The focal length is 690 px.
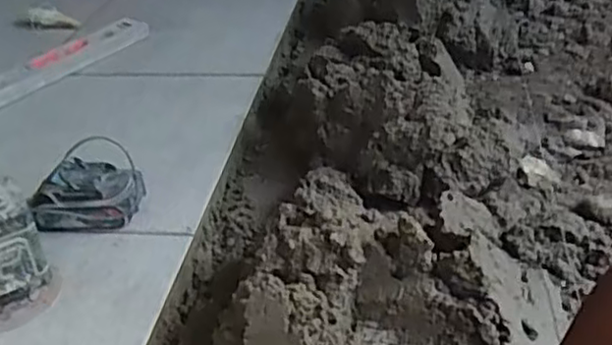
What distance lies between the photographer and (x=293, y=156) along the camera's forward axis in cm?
94.4

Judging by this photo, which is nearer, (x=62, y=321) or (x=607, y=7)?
(x=62, y=321)

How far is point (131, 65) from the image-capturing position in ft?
3.82

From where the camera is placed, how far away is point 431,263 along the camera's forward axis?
25.27 inches

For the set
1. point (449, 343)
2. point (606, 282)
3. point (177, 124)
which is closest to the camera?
point (606, 282)

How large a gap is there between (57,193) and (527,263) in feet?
1.72

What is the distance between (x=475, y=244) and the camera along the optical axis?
65.4cm

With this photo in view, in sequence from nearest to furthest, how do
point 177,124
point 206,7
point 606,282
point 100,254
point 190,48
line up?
point 606,282, point 100,254, point 177,124, point 190,48, point 206,7

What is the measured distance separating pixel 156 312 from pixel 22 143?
45.4cm

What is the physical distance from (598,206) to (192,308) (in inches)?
19.91

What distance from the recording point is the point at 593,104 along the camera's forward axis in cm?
105.3

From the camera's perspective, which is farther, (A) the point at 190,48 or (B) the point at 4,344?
(A) the point at 190,48

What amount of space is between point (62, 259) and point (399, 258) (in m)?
0.37

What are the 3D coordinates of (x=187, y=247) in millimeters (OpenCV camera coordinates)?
(-133, 84, 784)

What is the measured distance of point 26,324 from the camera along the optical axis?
0.69 meters

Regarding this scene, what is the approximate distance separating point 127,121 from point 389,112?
40.1 centimetres

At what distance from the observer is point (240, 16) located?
131.0 centimetres

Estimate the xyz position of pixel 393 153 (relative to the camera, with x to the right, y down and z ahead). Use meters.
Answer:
(0.108, -0.023, 0.845)

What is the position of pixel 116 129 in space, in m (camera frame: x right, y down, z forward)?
(-0.274, -0.063, 1.014)

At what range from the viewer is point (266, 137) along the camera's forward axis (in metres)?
1.02

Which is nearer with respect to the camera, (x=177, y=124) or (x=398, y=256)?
(x=398, y=256)

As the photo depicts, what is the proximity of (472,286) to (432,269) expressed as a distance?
4.2 centimetres

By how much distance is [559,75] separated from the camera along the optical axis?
3.755ft
